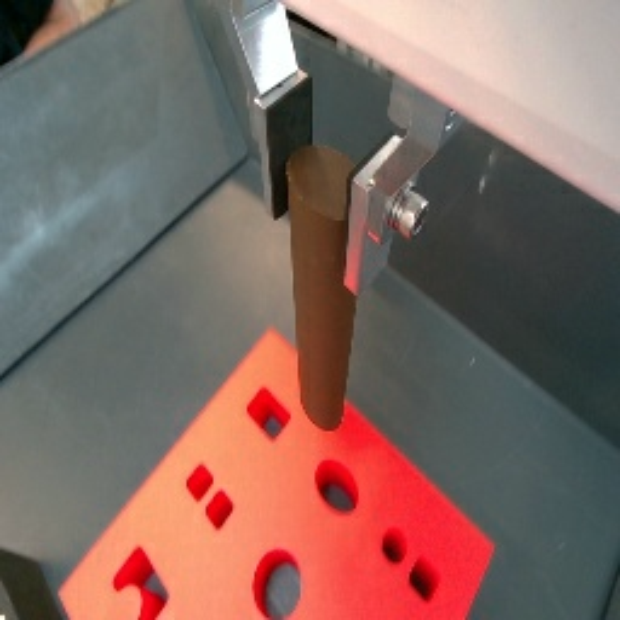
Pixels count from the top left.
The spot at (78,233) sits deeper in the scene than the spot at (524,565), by 15.4 centimeters.
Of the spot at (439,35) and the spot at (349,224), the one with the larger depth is the spot at (349,224).
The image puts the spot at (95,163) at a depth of 47.2 centimeters.
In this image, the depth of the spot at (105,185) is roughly 47.6 centimeters.
